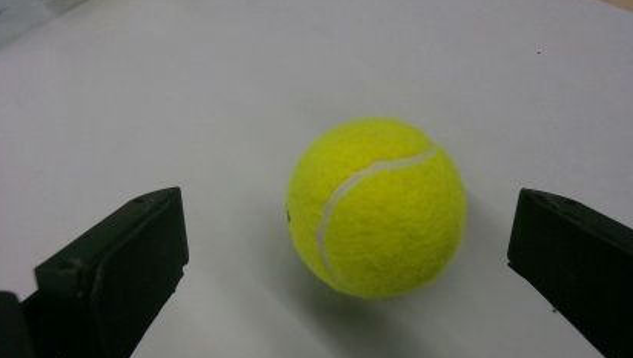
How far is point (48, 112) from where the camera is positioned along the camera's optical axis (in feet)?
0.660

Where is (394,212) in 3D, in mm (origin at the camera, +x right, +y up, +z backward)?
(22, -10, -95)

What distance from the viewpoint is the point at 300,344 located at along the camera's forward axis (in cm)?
13.8

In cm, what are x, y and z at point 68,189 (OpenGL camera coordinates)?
(-13.2, -0.6, -17.7)

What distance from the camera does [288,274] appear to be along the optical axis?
0.151 meters

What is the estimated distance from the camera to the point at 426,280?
0.104m

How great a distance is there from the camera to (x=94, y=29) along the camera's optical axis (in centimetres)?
23.3

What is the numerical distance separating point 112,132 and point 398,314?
0.181 m

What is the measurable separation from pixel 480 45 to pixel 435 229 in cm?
16.3

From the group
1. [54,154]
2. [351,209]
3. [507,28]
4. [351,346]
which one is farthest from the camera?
[507,28]

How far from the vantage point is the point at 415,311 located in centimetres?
14.1

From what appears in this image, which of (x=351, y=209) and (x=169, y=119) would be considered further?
(x=169, y=119)

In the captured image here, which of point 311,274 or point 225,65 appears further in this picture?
point 225,65

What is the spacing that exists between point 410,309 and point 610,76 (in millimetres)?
182

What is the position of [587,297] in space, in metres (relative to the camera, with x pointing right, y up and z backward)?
(0.059, -0.026, -0.071)

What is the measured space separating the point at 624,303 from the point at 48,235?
0.218 metres

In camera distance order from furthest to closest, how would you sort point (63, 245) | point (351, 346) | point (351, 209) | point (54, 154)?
point (54, 154) > point (63, 245) > point (351, 346) > point (351, 209)

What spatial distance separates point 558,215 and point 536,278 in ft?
0.059

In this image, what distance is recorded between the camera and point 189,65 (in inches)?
8.38

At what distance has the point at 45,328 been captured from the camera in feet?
0.164

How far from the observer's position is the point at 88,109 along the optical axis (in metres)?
0.201

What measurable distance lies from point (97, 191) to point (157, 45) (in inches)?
4.22

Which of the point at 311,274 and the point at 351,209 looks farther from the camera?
the point at 311,274
